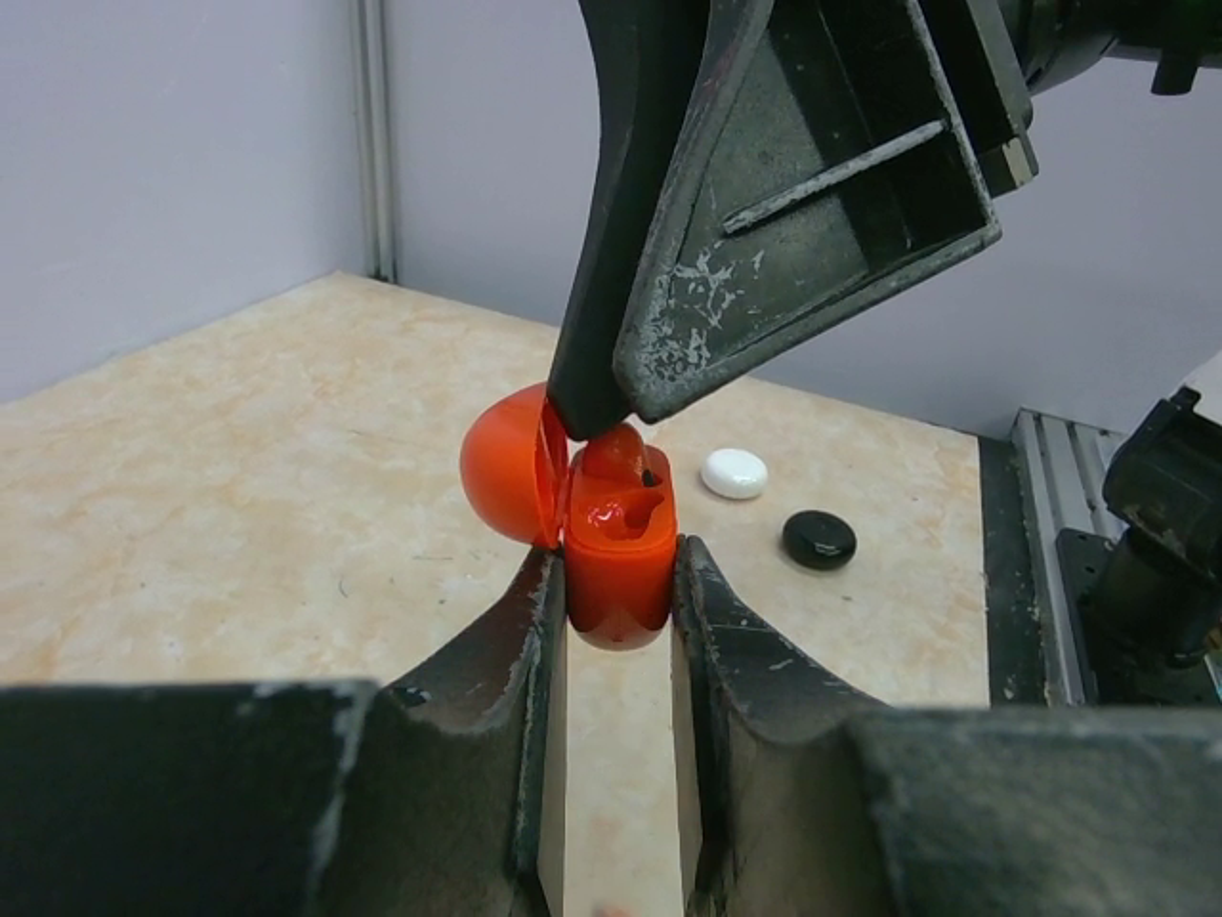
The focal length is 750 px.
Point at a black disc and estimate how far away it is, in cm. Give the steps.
Pixel: (816, 535)
Opposite edges: (783, 540), (856, 540)
Apparent span = 856 − 783 = 73 px
Physical span ≈ 4.7 cm
Distance = focal length × physical span ÷ apparent span = 750 × 4.7 ÷ 73 = 48.3 cm
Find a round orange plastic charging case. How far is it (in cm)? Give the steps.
Pixel: (604, 505)
Opposite edges: (500, 401), (669, 600)
Apparent span = √((669 − 500)² + (600 − 401)²) = 261 px
Physical span ≈ 4.6 cm
Distance = focal length × physical span ÷ apparent span = 750 × 4.6 ÷ 261 = 13.2 cm
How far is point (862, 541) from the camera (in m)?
0.521
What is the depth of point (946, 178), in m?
0.136
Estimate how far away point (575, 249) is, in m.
0.817
